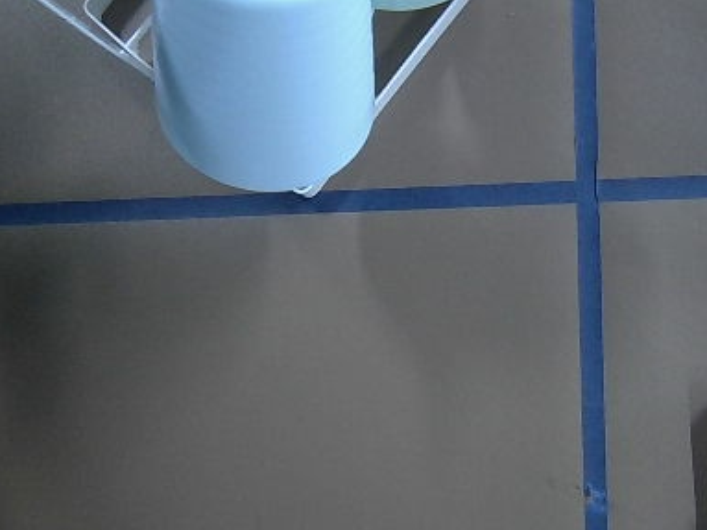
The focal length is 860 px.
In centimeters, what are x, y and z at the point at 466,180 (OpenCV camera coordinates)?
(4.8, -3.6, 37.0)

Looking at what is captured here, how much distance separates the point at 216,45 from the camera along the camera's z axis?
0.241 m

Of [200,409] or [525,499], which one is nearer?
[525,499]

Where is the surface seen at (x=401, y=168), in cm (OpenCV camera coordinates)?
(2.1, -4.1, 37.5)

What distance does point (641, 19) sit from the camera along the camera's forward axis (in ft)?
1.192

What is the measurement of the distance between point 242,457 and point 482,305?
12.3 cm

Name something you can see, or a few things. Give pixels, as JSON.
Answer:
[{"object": "cup rack", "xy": [106, 36]}]

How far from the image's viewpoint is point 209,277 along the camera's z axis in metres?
0.383

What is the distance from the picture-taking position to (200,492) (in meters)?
0.375

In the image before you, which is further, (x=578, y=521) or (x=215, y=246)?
(x=215, y=246)

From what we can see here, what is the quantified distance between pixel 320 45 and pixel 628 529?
23.7 centimetres

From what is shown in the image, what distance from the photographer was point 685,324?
13.83 inches

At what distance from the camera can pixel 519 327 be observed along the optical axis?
0.362 metres

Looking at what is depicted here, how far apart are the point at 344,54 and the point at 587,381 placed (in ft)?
0.595

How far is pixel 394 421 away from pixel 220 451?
7.7cm

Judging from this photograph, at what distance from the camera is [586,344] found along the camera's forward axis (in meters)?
0.357

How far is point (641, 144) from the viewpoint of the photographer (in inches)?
14.16
